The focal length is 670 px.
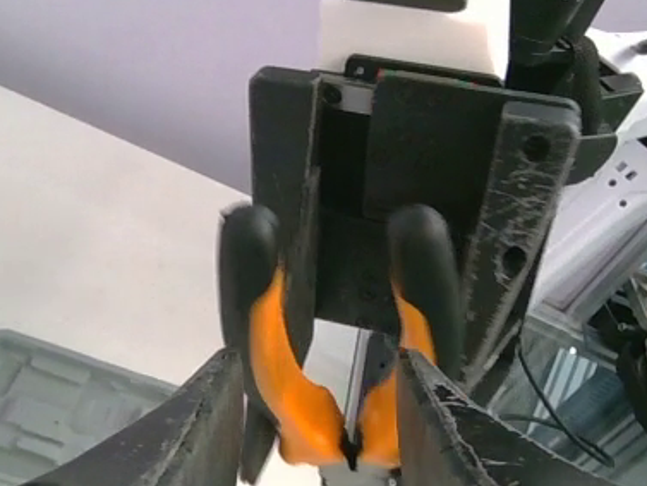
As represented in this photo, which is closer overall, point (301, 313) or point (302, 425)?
point (302, 425)

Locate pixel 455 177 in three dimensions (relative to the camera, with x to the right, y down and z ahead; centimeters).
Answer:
(4.2, -2.0, 21.2)

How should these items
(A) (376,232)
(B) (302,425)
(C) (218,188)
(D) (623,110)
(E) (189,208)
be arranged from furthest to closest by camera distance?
1. (C) (218,188)
2. (E) (189,208)
3. (D) (623,110)
4. (A) (376,232)
5. (B) (302,425)

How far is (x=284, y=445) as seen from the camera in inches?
7.69

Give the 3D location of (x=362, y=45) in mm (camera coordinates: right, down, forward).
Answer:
(12, -62, 213)

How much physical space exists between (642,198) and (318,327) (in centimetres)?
33.4

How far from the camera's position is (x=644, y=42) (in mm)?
398

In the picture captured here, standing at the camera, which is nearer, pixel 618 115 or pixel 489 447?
pixel 489 447

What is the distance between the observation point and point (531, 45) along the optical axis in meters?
0.261

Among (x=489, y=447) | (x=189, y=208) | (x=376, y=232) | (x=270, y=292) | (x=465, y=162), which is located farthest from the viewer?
(x=189, y=208)

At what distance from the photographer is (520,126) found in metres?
0.186

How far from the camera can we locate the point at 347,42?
214 millimetres

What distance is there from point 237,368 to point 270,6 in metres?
0.667

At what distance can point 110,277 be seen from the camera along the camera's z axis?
0.634 m

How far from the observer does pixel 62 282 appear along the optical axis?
0.606 m

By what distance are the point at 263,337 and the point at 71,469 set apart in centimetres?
7.6

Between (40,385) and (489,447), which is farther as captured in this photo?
(40,385)

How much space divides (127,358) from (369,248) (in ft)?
1.304

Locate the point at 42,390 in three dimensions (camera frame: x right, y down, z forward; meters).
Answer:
(-0.216, 0.113, 0.505)

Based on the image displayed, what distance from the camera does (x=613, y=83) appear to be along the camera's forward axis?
340 millimetres

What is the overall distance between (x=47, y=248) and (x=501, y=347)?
52.4cm

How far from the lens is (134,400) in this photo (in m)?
0.535

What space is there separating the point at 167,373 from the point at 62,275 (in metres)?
0.137
